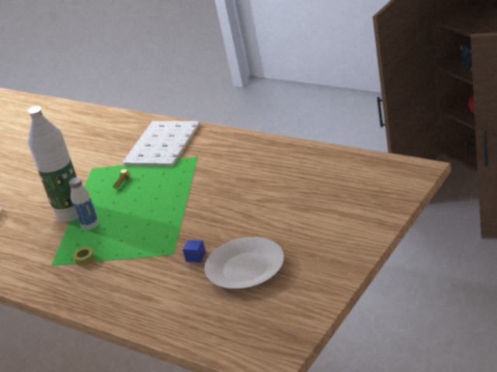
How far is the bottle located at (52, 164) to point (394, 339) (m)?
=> Roughly 1.13 m.
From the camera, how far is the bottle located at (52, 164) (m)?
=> Roughly 2.24 m.
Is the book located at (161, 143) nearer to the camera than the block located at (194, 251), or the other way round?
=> The block.
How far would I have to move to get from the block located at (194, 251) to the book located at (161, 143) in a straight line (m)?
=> Roughly 0.57 m.
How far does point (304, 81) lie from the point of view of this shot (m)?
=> Roughly 4.11 m.
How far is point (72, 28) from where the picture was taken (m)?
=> Roughly 5.21 m.
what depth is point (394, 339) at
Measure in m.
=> Roughly 2.67 m.
